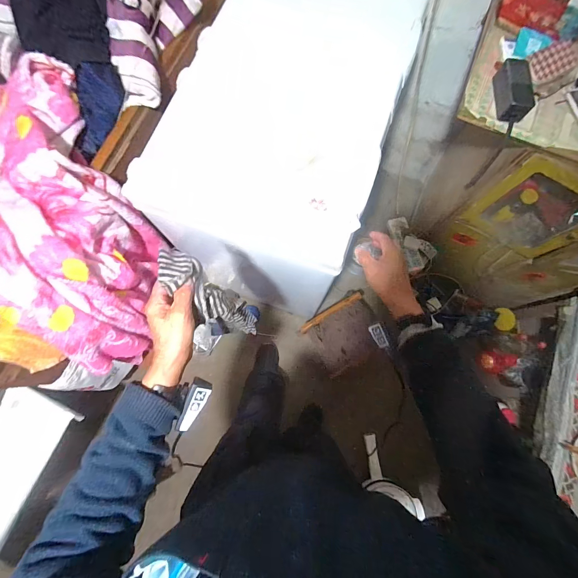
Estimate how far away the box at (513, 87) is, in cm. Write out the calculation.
Endpoints: (509, 58), (517, 123)
True span ~ 14.2 cm
Span in the image = sqrt((517 - 509)**2 + (123 - 58)**2) = 65 px
Focal length ~ 300 px
Depth = focal length * true span / span in the image = 300 * 14.2 / 65 = 65.5 cm
